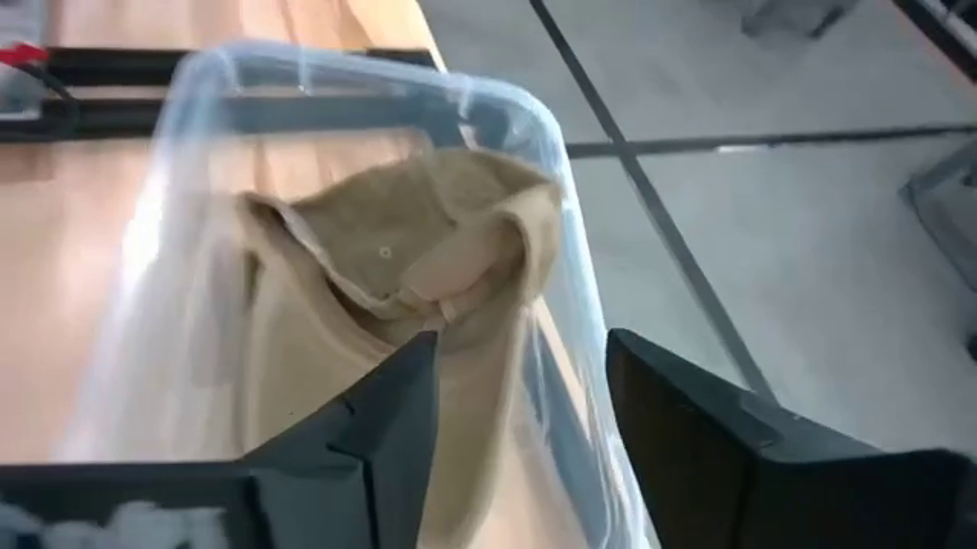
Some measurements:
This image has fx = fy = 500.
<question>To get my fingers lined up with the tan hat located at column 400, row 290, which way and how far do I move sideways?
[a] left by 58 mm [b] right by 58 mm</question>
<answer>a</answer>
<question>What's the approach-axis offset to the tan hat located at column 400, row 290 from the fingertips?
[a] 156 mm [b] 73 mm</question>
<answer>a</answer>
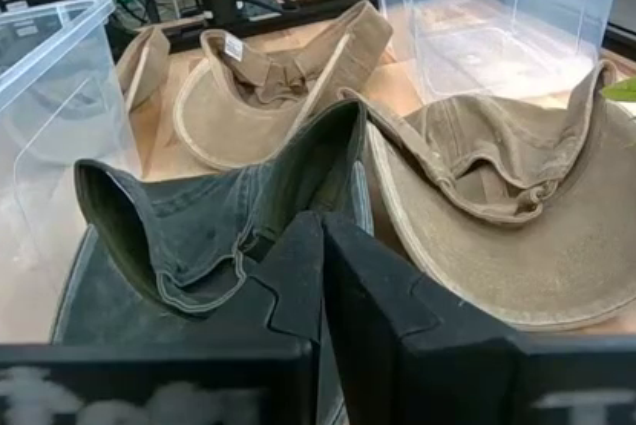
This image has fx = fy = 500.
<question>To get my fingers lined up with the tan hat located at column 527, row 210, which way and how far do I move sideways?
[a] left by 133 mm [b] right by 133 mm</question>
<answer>b</answer>
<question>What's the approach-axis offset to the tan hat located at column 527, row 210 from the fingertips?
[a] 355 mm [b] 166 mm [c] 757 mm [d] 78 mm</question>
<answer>b</answer>
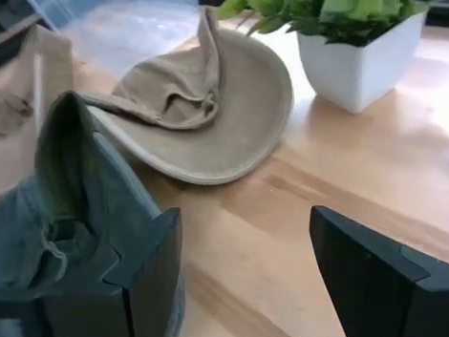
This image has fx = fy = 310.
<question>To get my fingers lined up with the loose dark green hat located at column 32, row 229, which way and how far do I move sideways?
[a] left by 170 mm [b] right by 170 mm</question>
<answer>a</answer>
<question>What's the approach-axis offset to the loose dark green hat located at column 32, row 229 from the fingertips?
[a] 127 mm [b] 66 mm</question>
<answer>a</answer>
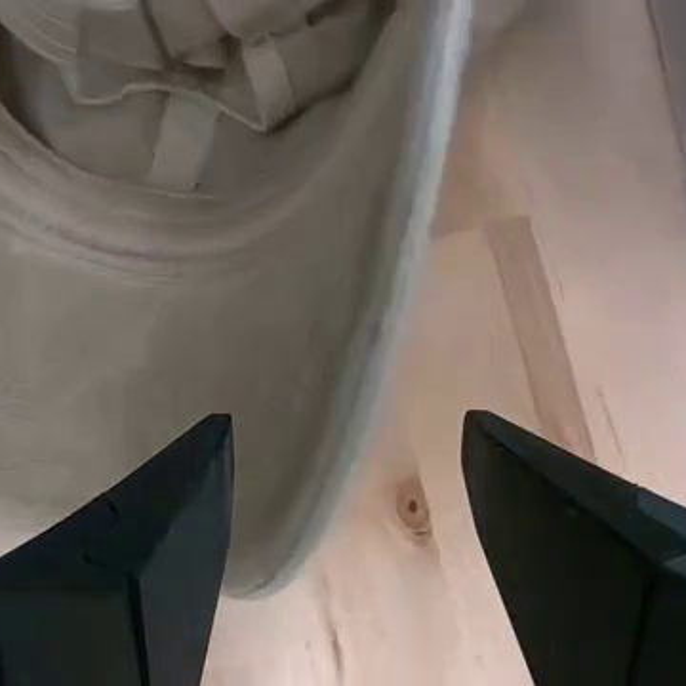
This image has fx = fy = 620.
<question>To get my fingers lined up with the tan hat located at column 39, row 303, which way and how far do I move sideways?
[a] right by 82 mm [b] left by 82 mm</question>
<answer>b</answer>
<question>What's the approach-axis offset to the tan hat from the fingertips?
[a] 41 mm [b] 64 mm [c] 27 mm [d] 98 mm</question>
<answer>b</answer>
